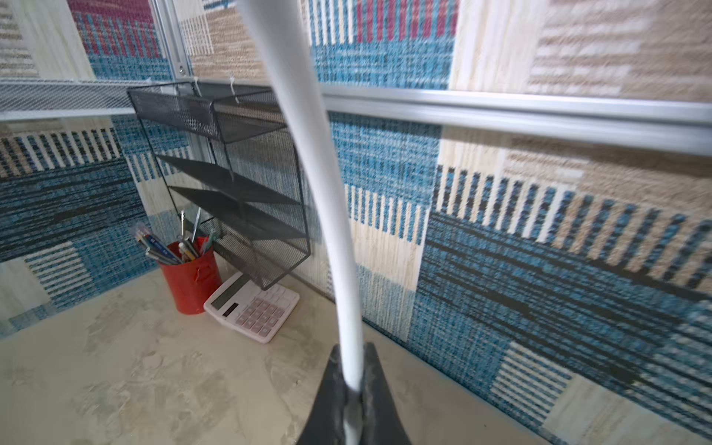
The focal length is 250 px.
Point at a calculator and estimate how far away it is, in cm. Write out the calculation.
Pixel: (253, 311)
Edge pixels: (217, 289), (284, 320)
Span in the image = sqrt((284 - 217)^2 + (320 - 289)^2) = 74 px
Physical span ≈ 15.2 cm
Distance from the camera = focal length * physical span / span in the image = 250 * 15.2 / 74 = 51.4 cm
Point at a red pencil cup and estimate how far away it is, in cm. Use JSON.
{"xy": [194, 280], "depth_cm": 47.7}
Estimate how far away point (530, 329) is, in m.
0.32
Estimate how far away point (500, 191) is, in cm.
29.0
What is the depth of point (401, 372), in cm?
41.3
